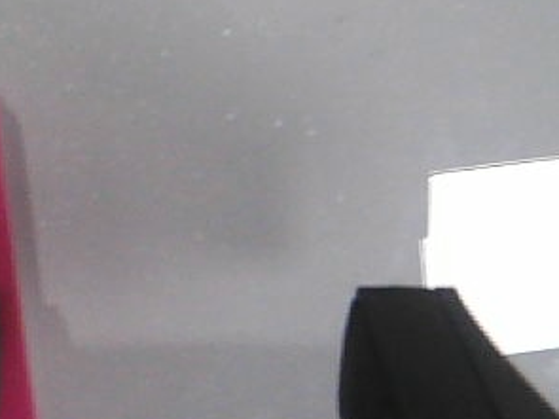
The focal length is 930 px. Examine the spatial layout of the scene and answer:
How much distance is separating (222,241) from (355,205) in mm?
22

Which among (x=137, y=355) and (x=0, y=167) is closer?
(x=0, y=167)

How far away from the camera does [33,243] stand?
0.146 m

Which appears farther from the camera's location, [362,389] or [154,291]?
[154,291]

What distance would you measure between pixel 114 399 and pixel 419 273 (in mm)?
54

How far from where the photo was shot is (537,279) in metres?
0.159

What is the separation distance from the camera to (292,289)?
0.154 m

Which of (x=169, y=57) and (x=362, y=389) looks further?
(x=169, y=57)

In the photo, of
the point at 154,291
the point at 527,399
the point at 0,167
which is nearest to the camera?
the point at 527,399

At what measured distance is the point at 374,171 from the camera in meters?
0.151

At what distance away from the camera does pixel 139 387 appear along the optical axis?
0.506ft

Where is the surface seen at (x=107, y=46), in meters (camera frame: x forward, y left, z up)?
(0.139, 0.026, 0.025)

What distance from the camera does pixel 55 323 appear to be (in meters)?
0.150

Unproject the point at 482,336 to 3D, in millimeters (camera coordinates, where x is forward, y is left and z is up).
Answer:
(105, -22, -14)

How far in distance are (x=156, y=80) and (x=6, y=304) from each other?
40mm

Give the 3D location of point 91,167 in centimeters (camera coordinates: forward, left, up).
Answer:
(14.4, 2.9, 0.6)

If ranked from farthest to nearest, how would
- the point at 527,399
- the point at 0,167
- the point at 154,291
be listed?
the point at 154,291 → the point at 0,167 → the point at 527,399

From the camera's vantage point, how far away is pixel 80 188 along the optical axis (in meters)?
0.144

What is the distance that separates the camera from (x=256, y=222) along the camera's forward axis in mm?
150

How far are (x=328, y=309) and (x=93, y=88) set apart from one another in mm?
53

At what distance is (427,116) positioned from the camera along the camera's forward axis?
0.491 feet

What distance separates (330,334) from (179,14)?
0.058 m

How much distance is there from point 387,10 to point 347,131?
0.065 ft
